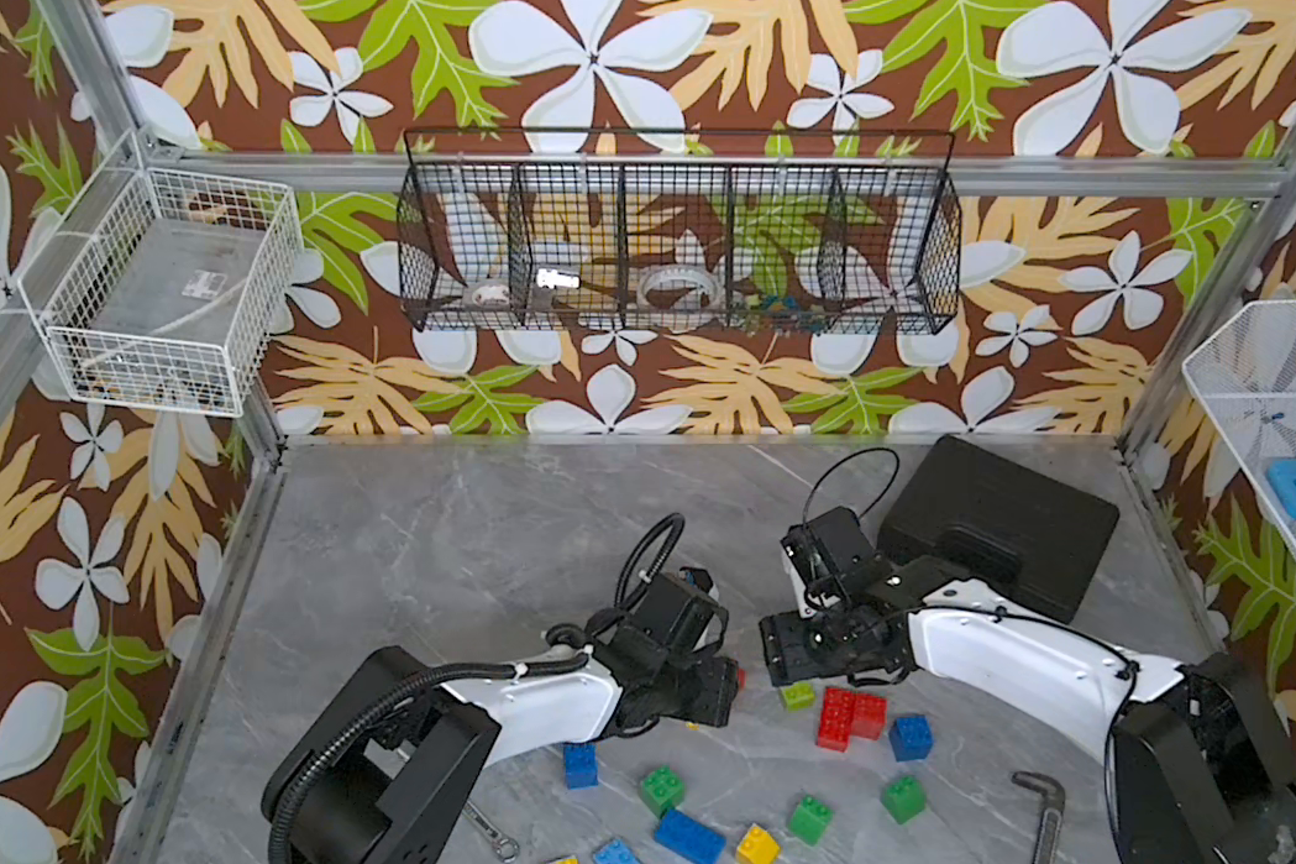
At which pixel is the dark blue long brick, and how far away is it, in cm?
(703, 844), 87.6 cm
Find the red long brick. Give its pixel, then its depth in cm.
(845, 717), 94.9 cm
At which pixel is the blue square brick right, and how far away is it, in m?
(913, 736), 0.929 m
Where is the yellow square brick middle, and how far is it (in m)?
(759, 853), 0.867 m
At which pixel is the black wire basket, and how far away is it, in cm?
(676, 231), 99.6 cm
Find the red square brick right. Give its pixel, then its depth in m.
(867, 713), 0.939 m
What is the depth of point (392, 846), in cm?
49.1
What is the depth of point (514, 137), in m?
0.936
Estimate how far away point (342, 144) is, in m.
0.939
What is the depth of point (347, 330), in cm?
113.2
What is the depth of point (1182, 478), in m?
1.177
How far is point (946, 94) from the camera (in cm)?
90.1
